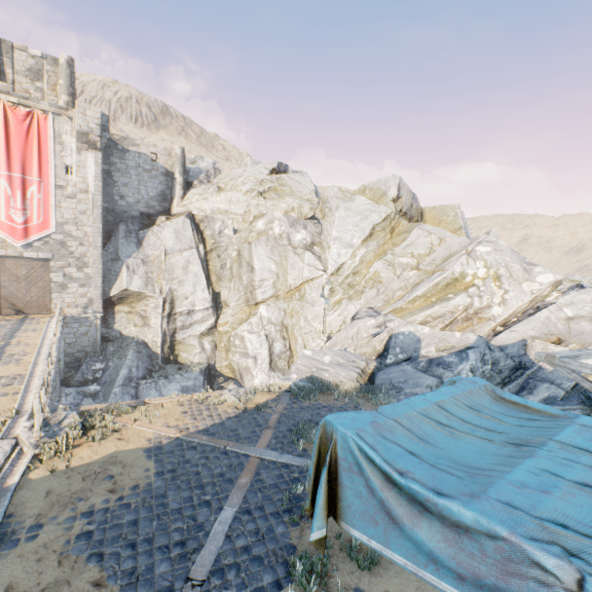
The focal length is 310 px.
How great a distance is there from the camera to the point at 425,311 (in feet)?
52.8

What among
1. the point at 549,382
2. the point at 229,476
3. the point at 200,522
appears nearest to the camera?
the point at 200,522

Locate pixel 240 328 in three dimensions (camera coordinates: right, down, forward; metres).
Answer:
(-4.22, 2.44, 23.36)

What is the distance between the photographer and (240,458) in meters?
7.71

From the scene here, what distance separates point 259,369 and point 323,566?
16.8 meters

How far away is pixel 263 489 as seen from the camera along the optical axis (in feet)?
22.0

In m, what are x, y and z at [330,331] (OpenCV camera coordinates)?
(2.28, 2.35, 20.65)

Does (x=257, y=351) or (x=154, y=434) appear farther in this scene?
(x=257, y=351)

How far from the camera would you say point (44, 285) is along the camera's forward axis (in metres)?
21.9

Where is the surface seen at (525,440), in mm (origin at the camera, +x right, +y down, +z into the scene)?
(2553, 1610, 3483)

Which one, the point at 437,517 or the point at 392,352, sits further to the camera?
the point at 392,352

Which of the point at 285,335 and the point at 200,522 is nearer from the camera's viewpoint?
the point at 200,522

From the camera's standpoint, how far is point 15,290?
21.0 m

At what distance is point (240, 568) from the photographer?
4.96 m

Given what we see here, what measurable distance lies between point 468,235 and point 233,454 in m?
30.0

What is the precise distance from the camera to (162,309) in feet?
80.9

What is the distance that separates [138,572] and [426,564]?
182 inches

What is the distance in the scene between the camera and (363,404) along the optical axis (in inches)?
440

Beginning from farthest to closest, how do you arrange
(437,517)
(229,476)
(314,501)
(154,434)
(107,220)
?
(107,220) > (154,434) > (229,476) > (314,501) > (437,517)

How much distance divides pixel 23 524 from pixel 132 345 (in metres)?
19.5

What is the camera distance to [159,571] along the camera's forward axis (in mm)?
4829

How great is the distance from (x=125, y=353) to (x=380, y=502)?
24485 millimetres

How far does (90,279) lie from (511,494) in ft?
88.5
